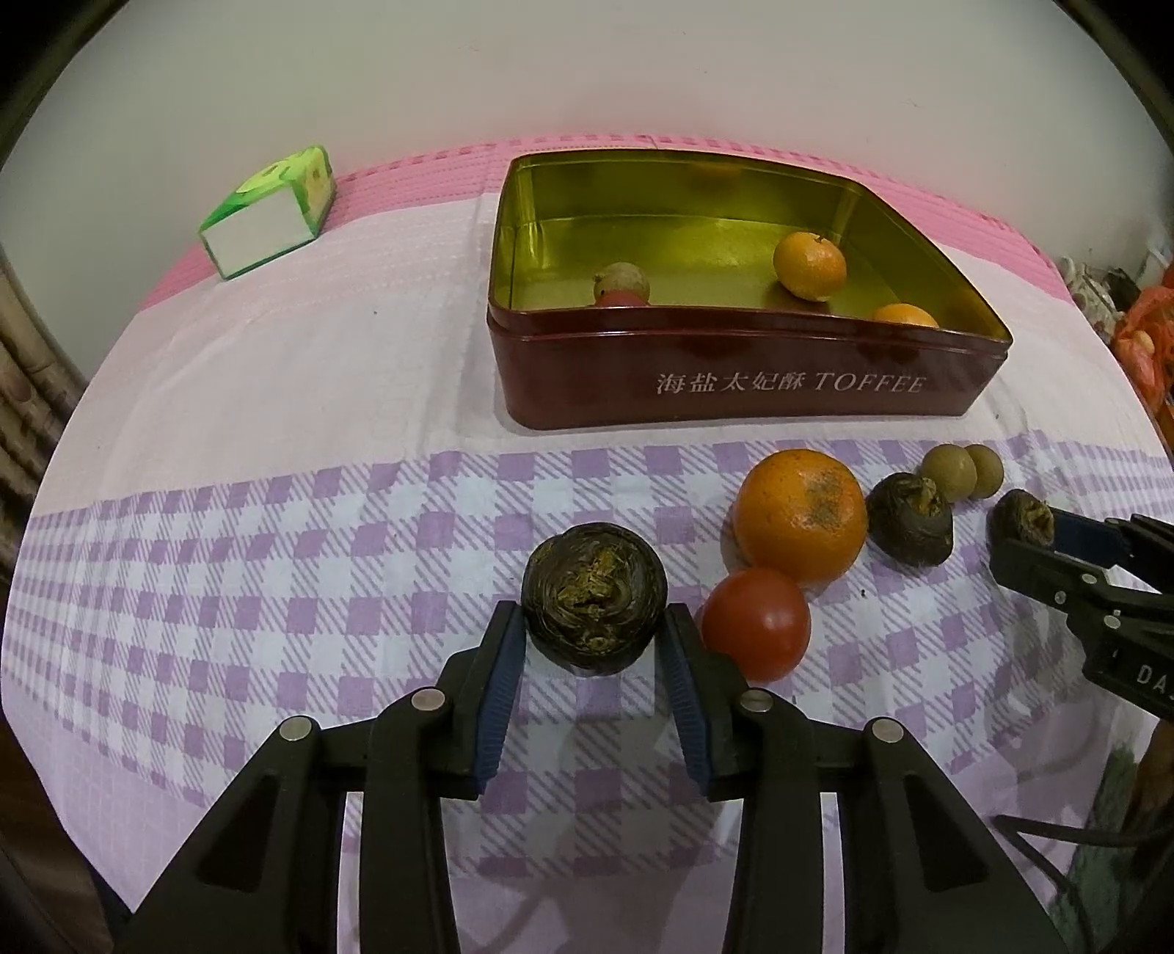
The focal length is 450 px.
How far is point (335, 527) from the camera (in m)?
0.142
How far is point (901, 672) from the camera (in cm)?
11.3
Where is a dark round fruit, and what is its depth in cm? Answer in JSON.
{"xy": [593, 584], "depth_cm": 10.7}
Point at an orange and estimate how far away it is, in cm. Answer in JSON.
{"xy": [800, 518], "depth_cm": 10.9}
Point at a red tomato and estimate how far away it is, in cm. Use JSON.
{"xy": [756, 617], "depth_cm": 10.0}
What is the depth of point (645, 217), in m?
0.250
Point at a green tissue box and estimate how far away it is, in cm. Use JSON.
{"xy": [279, 207], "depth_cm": 23.0}
